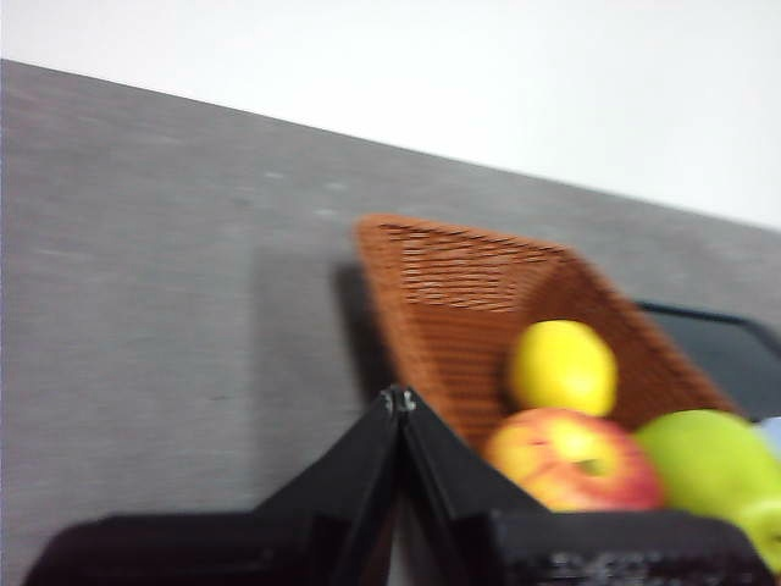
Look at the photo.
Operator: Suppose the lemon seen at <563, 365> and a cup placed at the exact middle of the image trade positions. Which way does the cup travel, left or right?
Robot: Right.
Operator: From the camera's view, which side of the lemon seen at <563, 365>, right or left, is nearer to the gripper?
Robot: Left.
